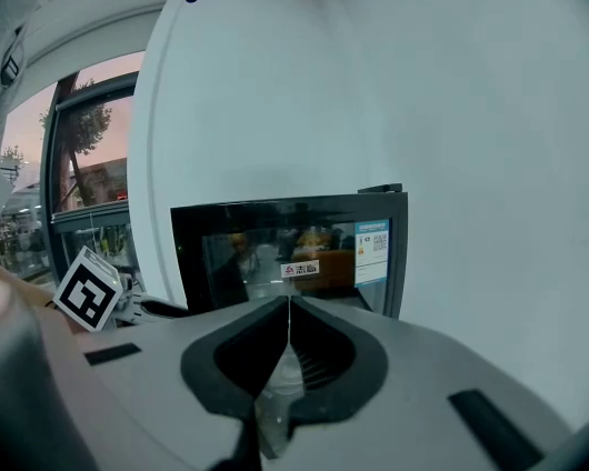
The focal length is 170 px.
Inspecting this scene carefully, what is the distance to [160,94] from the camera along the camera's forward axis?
439mm

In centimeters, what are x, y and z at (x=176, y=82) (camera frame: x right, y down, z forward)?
(-50.5, -63.3, 44.6)

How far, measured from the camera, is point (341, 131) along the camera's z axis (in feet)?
2.33

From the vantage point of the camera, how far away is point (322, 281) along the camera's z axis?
0.907ft

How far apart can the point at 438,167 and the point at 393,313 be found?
1.642 feet

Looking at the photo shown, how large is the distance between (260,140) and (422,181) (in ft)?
2.13

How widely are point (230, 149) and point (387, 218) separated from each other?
1.982 feet

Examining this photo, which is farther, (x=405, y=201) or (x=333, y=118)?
(x=333, y=118)

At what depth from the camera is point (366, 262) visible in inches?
10.93

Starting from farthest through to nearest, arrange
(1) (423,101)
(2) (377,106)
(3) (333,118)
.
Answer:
1. (3) (333,118)
2. (2) (377,106)
3. (1) (423,101)

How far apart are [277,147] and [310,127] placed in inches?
7.51

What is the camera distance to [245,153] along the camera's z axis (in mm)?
604

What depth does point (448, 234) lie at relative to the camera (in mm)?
456

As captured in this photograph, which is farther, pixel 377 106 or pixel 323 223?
pixel 377 106

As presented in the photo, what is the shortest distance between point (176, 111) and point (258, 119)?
13.68 inches

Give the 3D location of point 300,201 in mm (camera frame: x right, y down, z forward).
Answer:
(9, -50, 245)

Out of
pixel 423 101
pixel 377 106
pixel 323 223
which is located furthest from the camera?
pixel 377 106

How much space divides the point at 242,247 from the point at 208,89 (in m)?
0.72

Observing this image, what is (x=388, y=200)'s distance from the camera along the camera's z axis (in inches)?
10.18

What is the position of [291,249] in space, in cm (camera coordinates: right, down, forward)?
(-0.4, 2.2, 26.2)

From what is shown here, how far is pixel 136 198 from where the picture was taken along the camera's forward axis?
0.49 meters

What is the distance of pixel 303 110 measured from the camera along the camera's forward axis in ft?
2.10

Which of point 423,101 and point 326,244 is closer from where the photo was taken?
point 326,244
